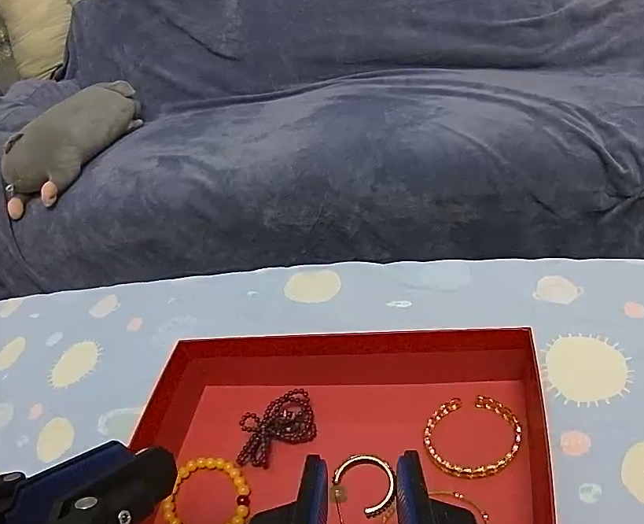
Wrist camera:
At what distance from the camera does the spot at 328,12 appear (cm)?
Roughly 110 cm
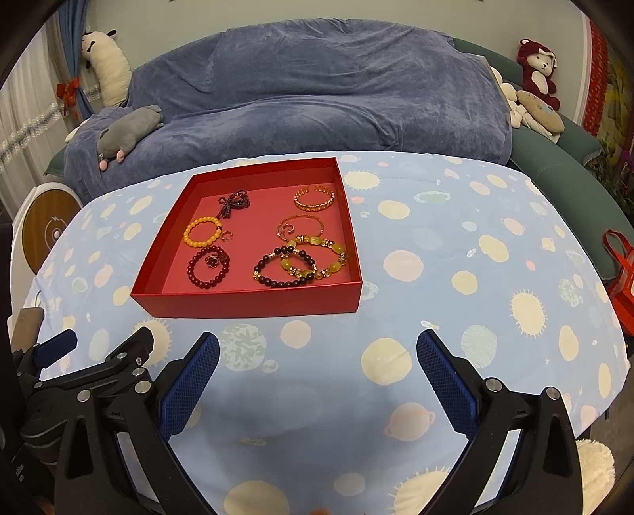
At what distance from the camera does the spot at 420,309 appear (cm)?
Roughly 23 cm
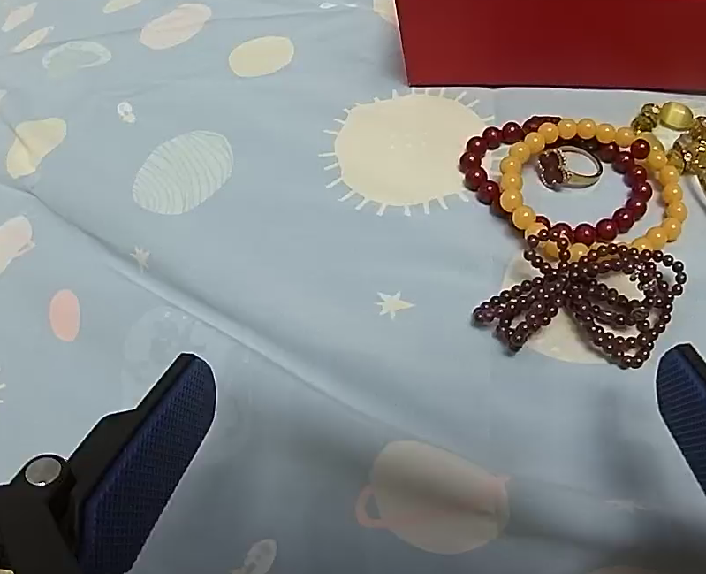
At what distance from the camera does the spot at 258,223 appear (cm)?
Roughly 19 cm
